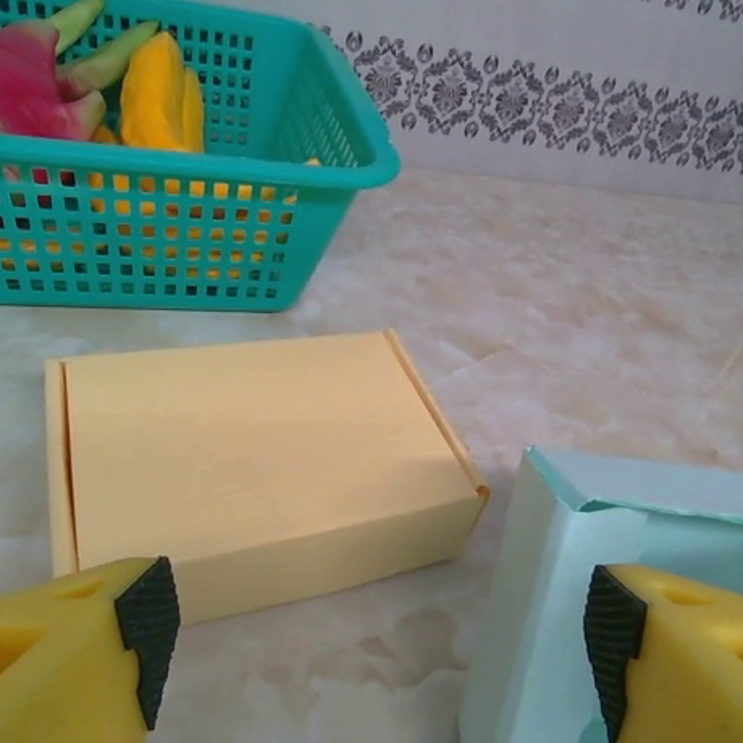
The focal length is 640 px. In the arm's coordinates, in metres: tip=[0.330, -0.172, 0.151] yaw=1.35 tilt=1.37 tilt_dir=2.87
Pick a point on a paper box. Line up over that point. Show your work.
Paper box: pixel (296, 469)
Going straight down, the gripper lands: below the image
Offset right in the image ≈ -0.008 m
Offset up in the image ≈ 0.106 m
Image right, in the arm's axes = (cos(yaw), sin(yaw)) = (cos(1.35), sin(1.35)) = (0.219, 0.976)
Image up, in the arm's axes = (-sin(yaw), cos(yaw)) = (-0.976, 0.219)
Move = offset right × image right + offset up × image up = -0.008 × (0.219, 0.976) + 0.106 × (-0.976, 0.219) = (-0.105, 0.015) m
Target = tip + move = (0.330, -0.172) + (-0.105, 0.015) = (0.225, -0.157) m
Length of the move = √((-0.105)² + 0.015²) = 0.106 m
Lined up already (within 0.02 m)? 0.106 ≥ 0.02, so no
